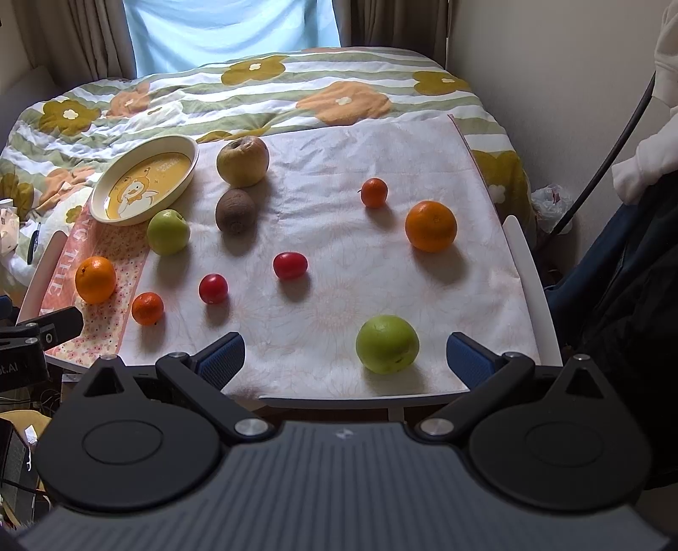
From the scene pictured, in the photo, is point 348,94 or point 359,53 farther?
point 359,53

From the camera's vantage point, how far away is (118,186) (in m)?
0.437

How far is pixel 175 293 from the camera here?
330 mm

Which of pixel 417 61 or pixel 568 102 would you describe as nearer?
pixel 568 102

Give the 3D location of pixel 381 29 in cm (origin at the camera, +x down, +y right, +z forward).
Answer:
(-116.1, 19.6, 127.4)

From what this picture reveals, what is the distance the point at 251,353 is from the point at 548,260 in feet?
3.159

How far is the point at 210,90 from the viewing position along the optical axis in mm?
1010

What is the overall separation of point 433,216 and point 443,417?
291 millimetres

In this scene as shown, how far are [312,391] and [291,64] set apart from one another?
1220mm

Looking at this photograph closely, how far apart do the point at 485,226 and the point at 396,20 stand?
1.436 m

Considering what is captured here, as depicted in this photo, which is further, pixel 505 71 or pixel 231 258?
pixel 505 71

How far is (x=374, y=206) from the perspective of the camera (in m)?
0.388

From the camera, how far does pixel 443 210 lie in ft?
1.095

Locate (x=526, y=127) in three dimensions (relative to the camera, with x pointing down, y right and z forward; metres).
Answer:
(-0.459, 0.636, 0.886)

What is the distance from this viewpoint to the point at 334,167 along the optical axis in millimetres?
444

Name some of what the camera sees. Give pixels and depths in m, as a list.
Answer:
- small mandarin [374,192]: 0.377 m
- green fruit [387,343]: 0.251 m

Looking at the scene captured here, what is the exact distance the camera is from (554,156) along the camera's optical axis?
782mm

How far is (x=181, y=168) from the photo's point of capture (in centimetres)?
44.9
